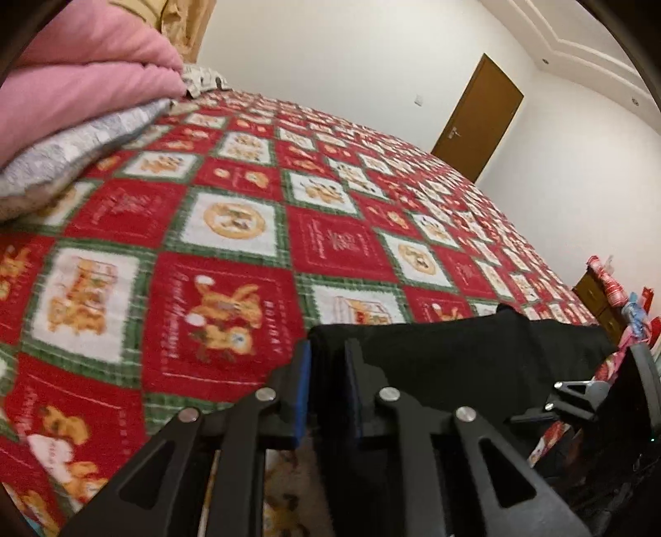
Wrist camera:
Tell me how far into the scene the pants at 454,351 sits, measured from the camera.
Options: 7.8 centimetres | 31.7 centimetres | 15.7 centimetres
15.7 centimetres
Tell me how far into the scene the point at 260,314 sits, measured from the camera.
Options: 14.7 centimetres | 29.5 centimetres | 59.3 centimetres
14.7 centimetres
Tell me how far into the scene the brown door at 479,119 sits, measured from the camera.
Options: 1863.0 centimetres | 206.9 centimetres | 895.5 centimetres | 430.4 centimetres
206.9 centimetres
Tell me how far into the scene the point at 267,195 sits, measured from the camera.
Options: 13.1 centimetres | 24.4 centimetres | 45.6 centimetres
24.4 centimetres
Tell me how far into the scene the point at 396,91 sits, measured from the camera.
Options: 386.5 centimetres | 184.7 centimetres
184.7 centimetres
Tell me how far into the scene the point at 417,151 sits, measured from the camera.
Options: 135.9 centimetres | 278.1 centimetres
135.9 centimetres
